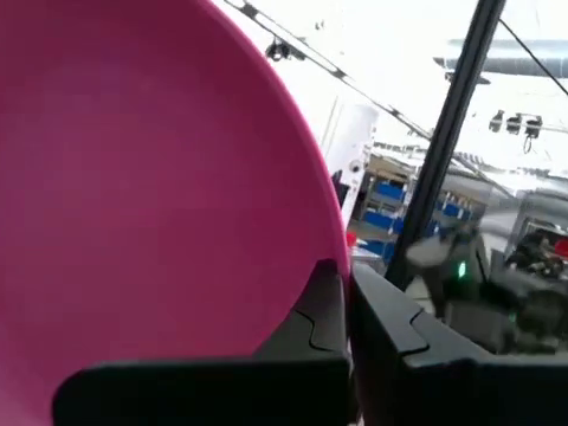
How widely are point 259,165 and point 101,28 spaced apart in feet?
0.215

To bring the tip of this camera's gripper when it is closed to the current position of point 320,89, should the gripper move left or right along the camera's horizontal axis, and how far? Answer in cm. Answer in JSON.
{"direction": "right", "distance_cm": 33.0}

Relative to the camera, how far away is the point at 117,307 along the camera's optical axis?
0.156 m

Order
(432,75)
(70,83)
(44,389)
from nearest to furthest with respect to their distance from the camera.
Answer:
1. (70,83)
2. (44,389)
3. (432,75)

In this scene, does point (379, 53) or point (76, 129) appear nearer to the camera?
point (76, 129)

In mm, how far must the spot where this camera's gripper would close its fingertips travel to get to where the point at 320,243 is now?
15

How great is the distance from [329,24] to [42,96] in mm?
3775

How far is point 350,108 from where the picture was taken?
3.612 m

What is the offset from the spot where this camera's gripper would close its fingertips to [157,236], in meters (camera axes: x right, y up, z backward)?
(-0.066, 0.010, -0.039)

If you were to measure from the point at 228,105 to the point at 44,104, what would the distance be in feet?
0.231

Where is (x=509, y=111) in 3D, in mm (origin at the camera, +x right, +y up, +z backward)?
(2174, 976, -3516)

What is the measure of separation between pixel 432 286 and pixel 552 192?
13.114ft

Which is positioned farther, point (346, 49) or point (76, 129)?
point (346, 49)

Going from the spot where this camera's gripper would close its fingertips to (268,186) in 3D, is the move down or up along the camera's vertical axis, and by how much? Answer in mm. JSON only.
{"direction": "up", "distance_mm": 27}

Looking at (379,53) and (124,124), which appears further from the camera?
(379,53)

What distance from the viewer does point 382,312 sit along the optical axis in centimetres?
7.3

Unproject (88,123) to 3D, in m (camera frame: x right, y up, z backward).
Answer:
(-0.069, 0.032, -0.142)

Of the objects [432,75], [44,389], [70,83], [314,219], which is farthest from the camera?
[432,75]

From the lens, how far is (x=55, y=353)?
0.528 ft

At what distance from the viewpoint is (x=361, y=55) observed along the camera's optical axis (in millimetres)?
3484

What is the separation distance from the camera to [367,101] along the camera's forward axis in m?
3.588

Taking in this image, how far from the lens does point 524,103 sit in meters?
3.451

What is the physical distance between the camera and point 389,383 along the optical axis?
0.219 ft

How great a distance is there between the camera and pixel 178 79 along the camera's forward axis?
0.417 feet

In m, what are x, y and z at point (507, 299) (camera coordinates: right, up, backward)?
(0.219, -0.085, -0.359)

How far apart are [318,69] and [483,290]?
3.527 metres

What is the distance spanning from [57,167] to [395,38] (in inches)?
147.95
